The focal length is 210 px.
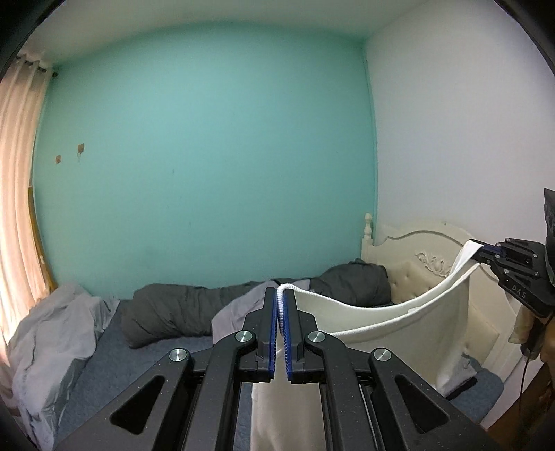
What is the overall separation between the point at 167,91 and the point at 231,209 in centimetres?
96.7

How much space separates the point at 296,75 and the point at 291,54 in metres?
0.206

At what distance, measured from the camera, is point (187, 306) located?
43.88 inches

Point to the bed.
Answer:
(166,350)

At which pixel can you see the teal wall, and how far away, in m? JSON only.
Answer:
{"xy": [207, 156], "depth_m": 1.237}

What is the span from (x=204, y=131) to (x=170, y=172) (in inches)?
13.24

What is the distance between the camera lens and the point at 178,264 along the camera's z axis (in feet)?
4.399

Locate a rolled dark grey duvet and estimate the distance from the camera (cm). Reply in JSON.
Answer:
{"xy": [166, 312], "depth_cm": 102.0}

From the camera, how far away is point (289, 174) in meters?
1.394

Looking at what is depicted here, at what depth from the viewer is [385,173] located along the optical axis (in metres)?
1.424

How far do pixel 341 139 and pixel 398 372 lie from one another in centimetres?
162.0

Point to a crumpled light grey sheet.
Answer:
(51, 340)

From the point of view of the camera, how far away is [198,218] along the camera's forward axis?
4.310 feet

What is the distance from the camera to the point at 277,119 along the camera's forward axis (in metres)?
1.283

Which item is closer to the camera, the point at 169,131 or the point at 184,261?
the point at 169,131

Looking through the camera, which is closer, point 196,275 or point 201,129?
point 201,129

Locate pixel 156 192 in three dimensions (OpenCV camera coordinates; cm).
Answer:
(-78.6, -28.9, 120.2)

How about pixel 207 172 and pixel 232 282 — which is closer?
pixel 207 172

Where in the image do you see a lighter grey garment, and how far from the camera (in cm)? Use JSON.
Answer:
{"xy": [232, 312], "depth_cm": 109.1}

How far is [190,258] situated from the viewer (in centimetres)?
135.6

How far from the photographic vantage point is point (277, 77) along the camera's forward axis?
47.34 inches

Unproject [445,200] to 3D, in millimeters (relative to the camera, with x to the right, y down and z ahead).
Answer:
(907, -199, 889)
